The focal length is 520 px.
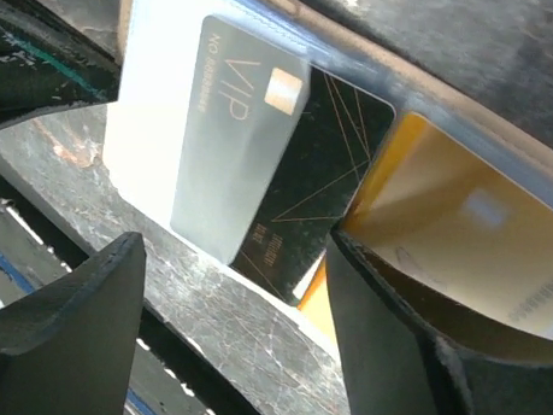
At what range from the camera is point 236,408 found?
257 millimetres

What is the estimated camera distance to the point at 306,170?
14.4 cm

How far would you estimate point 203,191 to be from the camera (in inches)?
6.78

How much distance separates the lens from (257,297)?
199 mm

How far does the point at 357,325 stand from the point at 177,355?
174mm

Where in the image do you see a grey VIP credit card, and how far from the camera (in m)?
[239, 136], 0.151 m

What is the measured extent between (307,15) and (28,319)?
0.302 feet

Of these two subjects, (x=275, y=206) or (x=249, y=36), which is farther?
(x=275, y=206)

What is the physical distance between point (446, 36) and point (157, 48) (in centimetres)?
8.3

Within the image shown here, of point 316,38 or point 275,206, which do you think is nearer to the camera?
point 316,38

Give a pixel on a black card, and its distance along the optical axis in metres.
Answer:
[323, 192], 0.145 metres

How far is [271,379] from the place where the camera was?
221mm

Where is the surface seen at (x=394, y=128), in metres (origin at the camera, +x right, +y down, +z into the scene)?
(0.028, -0.019, 0.126)

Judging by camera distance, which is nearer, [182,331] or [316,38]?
[316,38]

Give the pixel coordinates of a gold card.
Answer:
(484, 234)

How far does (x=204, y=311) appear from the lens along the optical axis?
22.5 centimetres

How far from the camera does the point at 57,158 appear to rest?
0.233m

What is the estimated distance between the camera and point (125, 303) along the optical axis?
0.120 metres

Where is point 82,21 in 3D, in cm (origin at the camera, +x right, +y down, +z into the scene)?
(-6.9, -6.6, 17.6)

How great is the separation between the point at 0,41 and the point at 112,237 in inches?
4.59
